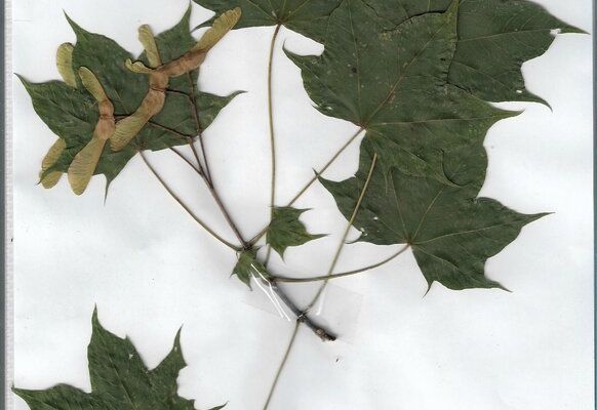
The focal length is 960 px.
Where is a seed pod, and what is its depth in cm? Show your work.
Pixel: (165, 75)
Edge pixels: (110, 144), (237, 7)
Size in the image = √((237 - 110)² + (144 - 7)²) = 187 px
Real size ≈ 8.5 cm
Distance = focal length × real size / size in the image = 960 × 8.5 / 187 = 43.6 cm
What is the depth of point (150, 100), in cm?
43.5
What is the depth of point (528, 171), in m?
0.441
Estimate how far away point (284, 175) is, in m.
0.454
